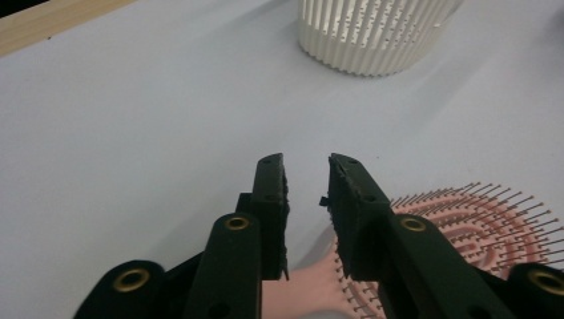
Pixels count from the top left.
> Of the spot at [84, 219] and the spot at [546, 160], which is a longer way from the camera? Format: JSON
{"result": "spot at [546, 160]"}
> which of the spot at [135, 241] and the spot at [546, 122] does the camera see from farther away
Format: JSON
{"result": "spot at [546, 122]"}
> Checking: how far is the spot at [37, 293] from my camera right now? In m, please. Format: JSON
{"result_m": 0.153}
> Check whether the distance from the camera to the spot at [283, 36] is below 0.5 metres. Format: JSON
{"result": true}
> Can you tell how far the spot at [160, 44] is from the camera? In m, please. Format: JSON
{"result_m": 0.256}
